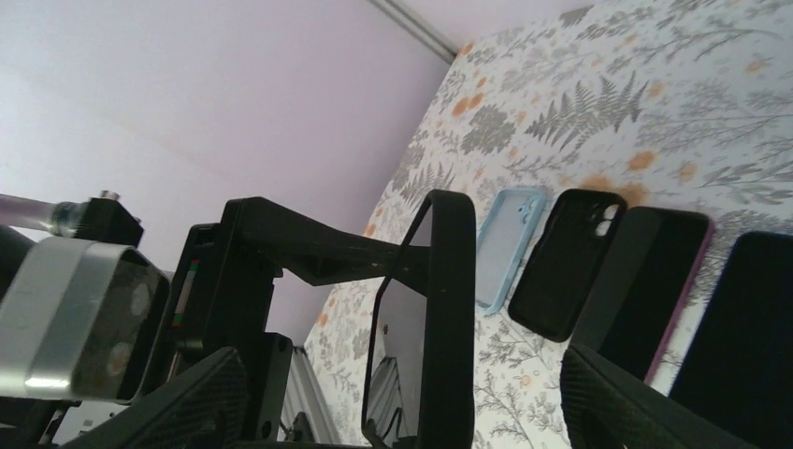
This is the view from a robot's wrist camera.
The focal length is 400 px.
fingertips to the dark phone case @ (x=555, y=284), forward component along the approach axis only?
(A) 26.4 centimeters (B) 55.5 centimeters (C) 12.5 centimeters
Answer:
(A)
Is the tool tip closer to the purple-edged phone or the light blue case @ (x=519, y=205)?
(A) the purple-edged phone (B) the light blue case
Answer:
(A)
do i go right to grab the dark phone case @ (x=555, y=284)?
(A) No (B) Yes
Answer:
(B)
